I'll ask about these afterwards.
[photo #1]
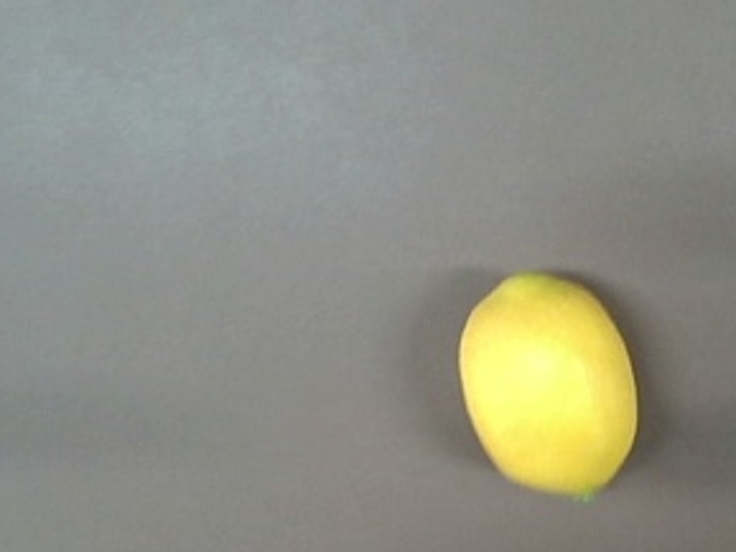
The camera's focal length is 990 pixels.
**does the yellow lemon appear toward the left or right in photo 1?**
right

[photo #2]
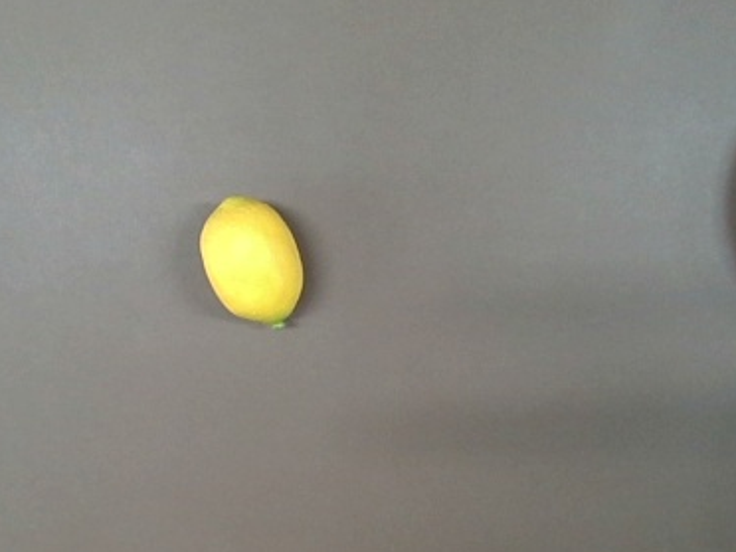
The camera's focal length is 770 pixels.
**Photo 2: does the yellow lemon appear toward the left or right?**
left

